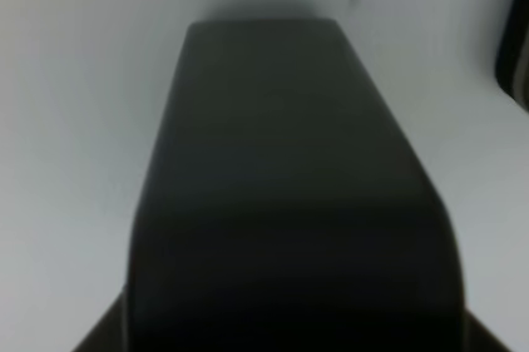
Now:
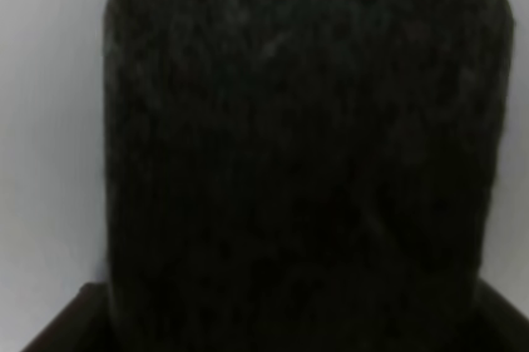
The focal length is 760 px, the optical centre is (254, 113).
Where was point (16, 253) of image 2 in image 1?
out of view
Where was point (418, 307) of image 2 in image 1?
out of view
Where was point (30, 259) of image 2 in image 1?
out of view
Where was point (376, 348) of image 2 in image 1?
out of view
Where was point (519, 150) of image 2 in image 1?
out of view
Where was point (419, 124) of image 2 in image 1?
out of view
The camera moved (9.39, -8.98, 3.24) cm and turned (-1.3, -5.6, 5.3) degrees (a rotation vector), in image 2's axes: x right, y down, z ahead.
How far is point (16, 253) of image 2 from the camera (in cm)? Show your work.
Match in image 1: out of view, so can't triangulate
Estimated depth ~ 13.0 cm
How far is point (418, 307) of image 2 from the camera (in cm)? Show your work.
Match in image 1: out of view, so can't triangulate
Estimated depth ~ 10.1 cm
